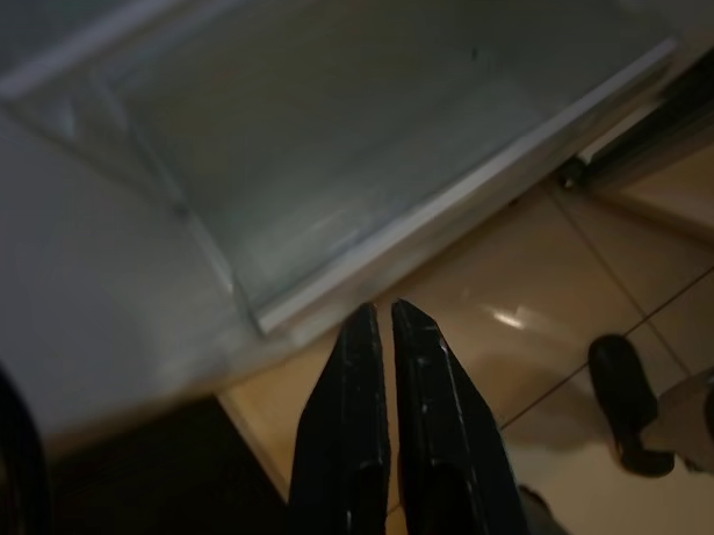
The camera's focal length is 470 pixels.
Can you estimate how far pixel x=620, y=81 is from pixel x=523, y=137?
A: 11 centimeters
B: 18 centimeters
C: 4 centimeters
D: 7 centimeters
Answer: A
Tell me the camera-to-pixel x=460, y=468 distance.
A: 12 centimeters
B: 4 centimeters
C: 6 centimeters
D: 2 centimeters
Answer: C
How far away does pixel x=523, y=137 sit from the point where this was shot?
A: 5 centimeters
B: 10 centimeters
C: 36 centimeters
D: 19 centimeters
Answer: C
